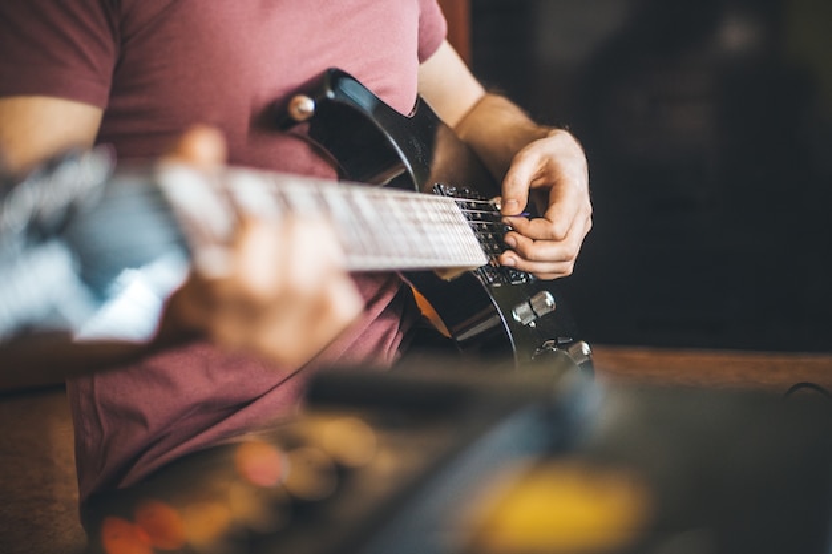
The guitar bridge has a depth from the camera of 101.5 centimetres.
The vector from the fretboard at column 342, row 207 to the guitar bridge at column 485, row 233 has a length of 27.4 centimetres.
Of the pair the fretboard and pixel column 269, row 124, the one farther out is pixel column 269, row 124.
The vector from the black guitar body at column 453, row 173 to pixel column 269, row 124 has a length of 20.2 centimetres.
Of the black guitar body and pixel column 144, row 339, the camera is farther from the black guitar body.
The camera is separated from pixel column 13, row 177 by 63.5 centimetres.
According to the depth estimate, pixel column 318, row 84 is 91.8 centimetres from the camera.
